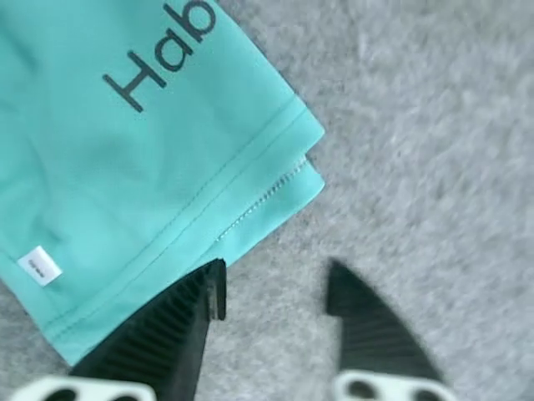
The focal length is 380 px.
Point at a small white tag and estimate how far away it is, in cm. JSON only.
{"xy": [38, 266], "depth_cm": 16.5}
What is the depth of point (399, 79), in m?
0.161
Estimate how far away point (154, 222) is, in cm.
16.4
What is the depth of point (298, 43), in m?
0.156
